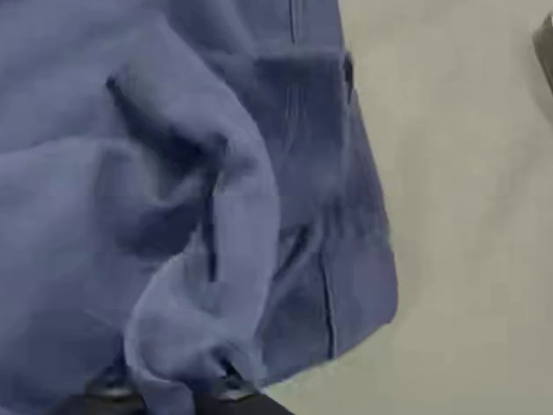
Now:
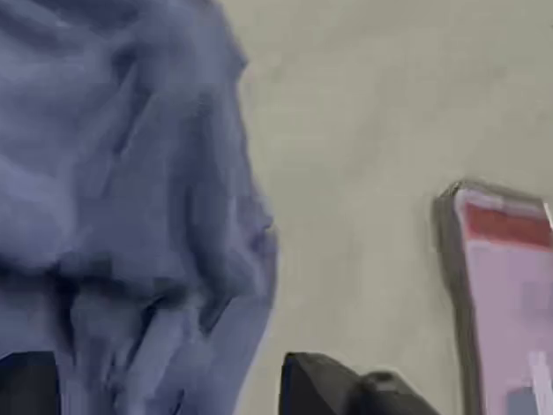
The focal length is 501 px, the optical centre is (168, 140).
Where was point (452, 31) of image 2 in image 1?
out of view
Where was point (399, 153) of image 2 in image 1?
out of view
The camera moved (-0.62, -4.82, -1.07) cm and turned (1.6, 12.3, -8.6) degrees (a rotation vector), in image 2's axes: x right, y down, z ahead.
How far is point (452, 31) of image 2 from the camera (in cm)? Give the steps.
In image 1: out of view, so can't triangulate
Depth: about 31.2 cm
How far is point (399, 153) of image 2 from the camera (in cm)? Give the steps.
In image 1: out of view, so can't triangulate
Depth: about 23.0 cm
